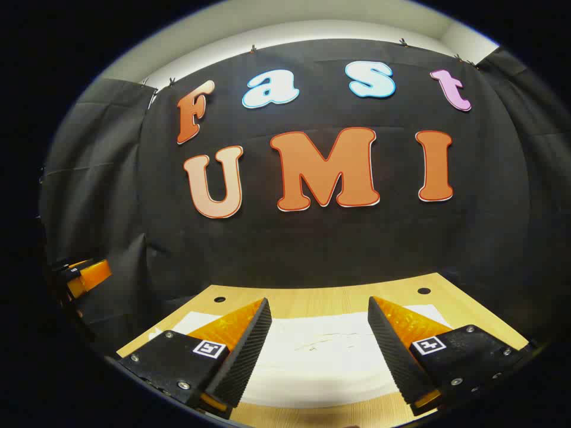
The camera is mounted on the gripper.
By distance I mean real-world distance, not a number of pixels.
Compute the norm of the vector from the spot at x=210, y=159 to the spot at x=266, y=179. A rough figure will do.
25 cm

Estimate, in the real 3D scene, the distance from the spot at x=455, y=140 to the table at pixel x=320, y=300. A rough figure will do.
89 cm

Is it the table at pixel x=320, y=300 or the spot at x=203, y=282 that's closer to the camera?
the table at pixel x=320, y=300

Tell me the distance from the camera to the spot at x=376, y=279. A rough figure will do.
68 cm

Any idea how far the spot at x=203, y=282 is from the spot at x=226, y=117? A rough figure will do.
84 cm

Range to the spot at x=455, y=140? A rough figure will do.
46 cm

